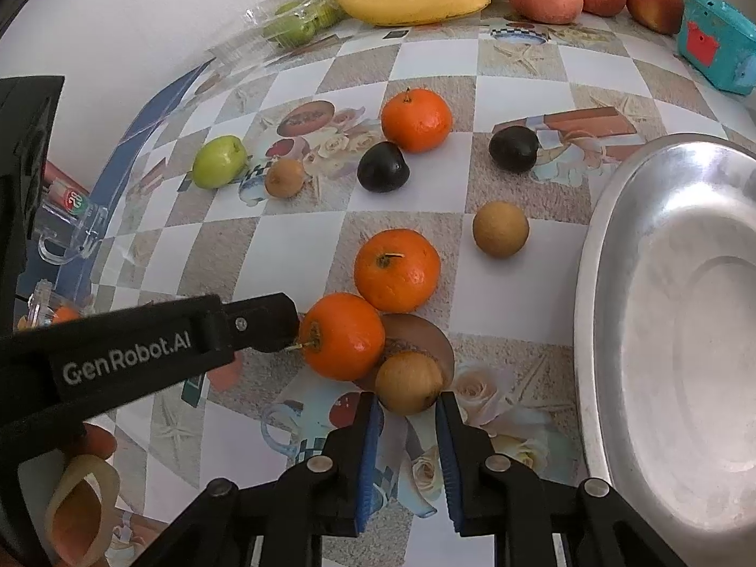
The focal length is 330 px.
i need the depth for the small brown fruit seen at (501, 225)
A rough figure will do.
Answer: 5 in
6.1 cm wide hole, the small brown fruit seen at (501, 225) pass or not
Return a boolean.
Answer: true
